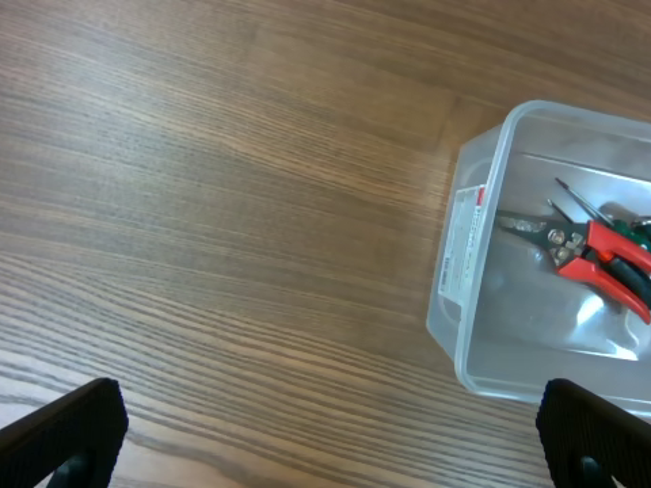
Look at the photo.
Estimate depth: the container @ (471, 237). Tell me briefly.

Along the camera's viewing axis, the container @ (471, 237) is 10.9 inches out.

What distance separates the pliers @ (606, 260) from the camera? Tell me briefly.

The z-distance from the camera to the pliers @ (606, 260) is 13.8 inches.

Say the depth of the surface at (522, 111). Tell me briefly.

From the viewpoint of this photo, the surface at (522, 111) is 10.6 inches away.

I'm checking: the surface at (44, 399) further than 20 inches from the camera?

No.

